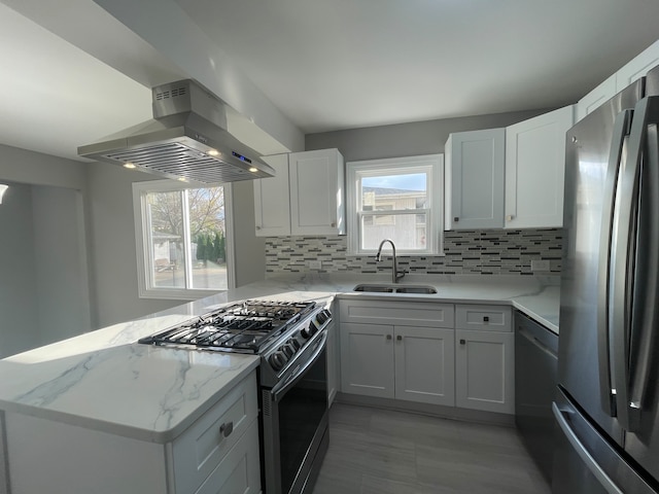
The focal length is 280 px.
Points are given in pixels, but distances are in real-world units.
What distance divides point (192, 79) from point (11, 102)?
161cm

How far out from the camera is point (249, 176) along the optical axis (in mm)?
1732

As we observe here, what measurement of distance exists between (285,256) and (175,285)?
60.7 inches

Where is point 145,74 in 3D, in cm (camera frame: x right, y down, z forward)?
(-88, -83, 132)

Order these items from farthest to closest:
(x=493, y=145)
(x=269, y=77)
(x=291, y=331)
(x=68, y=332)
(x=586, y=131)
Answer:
1. (x=68, y=332)
2. (x=493, y=145)
3. (x=269, y=77)
4. (x=291, y=331)
5. (x=586, y=131)

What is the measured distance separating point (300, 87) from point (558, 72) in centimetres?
175

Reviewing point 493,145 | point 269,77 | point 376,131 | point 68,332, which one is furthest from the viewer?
point 68,332

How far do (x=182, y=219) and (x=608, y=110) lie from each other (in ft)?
11.9

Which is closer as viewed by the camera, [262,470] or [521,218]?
[262,470]

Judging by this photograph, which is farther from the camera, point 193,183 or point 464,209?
point 193,183

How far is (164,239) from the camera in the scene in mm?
3416

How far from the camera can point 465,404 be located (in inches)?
77.4

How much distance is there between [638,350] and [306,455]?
4.42ft

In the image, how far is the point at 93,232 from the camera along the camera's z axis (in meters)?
3.52

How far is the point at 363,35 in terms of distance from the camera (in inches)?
57.9

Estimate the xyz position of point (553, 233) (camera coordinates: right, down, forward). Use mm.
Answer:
(1880, -117, 2311)

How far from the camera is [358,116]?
2.49 metres

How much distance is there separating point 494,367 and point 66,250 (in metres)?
4.91

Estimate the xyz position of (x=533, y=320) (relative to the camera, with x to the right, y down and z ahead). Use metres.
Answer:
(1.18, 0.43, 1.59)

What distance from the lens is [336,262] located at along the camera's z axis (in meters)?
2.86

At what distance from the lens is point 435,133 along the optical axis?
2590 mm

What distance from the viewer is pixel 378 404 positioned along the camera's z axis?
2.17 metres

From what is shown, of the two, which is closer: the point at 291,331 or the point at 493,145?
the point at 291,331
